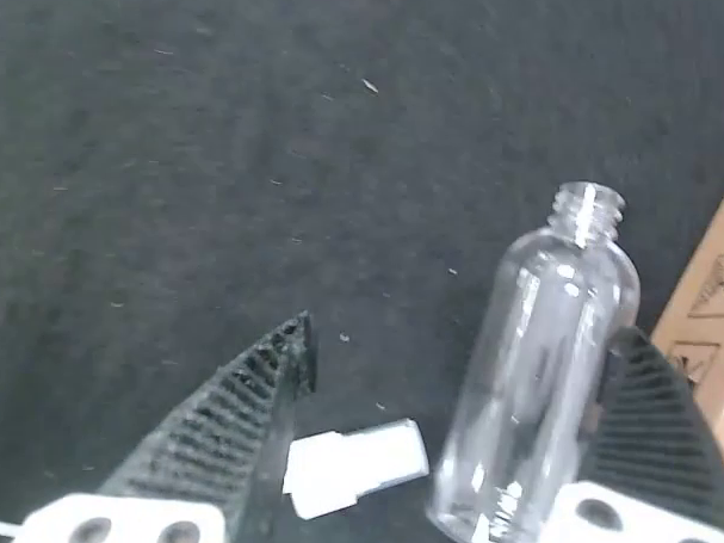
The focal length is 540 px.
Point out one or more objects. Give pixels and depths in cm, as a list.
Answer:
- uncapped bottle [548,364]: 16.5 cm

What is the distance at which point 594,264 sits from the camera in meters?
0.17

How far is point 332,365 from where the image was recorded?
19.0 centimetres

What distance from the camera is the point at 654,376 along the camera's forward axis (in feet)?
0.33

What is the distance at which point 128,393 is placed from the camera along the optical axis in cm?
19.1

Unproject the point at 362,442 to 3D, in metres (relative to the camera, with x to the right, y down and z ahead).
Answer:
(0.000, 0.057, 0.182)

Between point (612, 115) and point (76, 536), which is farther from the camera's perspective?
point (612, 115)

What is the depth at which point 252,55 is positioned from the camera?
0.20m

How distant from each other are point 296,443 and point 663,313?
0.464 ft

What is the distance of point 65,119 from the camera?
7.92 inches

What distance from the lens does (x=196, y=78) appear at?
0.20 m

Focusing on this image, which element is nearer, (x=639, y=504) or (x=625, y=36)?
(x=639, y=504)

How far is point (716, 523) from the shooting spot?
0.07 metres

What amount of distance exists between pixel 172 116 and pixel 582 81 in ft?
0.51

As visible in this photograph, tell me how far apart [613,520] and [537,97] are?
164 mm

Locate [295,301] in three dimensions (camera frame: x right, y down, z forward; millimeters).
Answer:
(-24, 11, 192)

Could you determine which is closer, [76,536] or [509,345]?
[76,536]
